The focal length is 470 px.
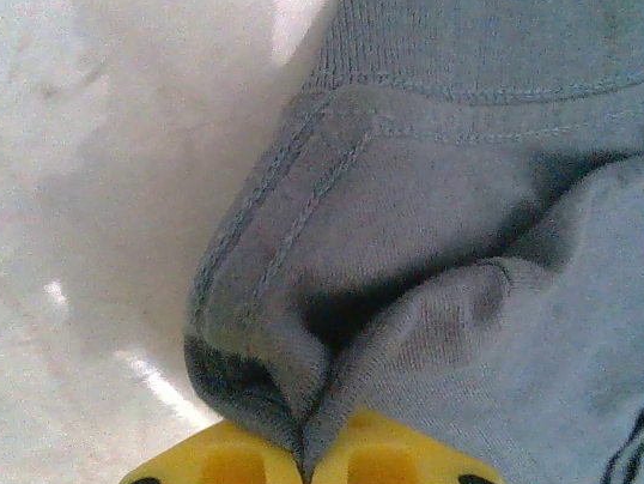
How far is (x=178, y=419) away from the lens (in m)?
0.10

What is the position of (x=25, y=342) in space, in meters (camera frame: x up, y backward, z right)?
(-0.019, -0.085, -0.056)

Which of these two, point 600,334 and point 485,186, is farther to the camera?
point 600,334

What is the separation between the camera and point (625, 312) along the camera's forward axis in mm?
128

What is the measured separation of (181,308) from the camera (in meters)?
0.09

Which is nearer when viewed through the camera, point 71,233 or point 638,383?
point 71,233

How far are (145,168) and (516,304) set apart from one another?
0.268 ft

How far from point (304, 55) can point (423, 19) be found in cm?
2.2

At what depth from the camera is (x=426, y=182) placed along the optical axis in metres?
0.09

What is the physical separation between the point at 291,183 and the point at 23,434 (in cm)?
7.5

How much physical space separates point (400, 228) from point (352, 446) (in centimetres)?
4.2

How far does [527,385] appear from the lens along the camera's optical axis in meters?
0.12

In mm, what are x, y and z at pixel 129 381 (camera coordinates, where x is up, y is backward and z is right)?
(-29, -94, -39)

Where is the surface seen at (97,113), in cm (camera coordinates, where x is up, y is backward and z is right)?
(2.1, -7.5, -3.7)

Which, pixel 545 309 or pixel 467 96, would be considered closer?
pixel 467 96

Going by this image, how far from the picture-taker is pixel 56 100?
0.07 meters

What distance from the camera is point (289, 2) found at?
0.08m

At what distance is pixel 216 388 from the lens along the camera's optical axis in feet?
0.29

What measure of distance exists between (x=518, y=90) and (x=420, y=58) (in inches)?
0.89

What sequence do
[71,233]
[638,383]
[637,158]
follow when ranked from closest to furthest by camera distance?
[71,233]
[637,158]
[638,383]

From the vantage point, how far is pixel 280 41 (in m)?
0.08

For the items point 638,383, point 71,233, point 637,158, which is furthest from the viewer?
point 638,383

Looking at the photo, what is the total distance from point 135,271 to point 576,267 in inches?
3.83
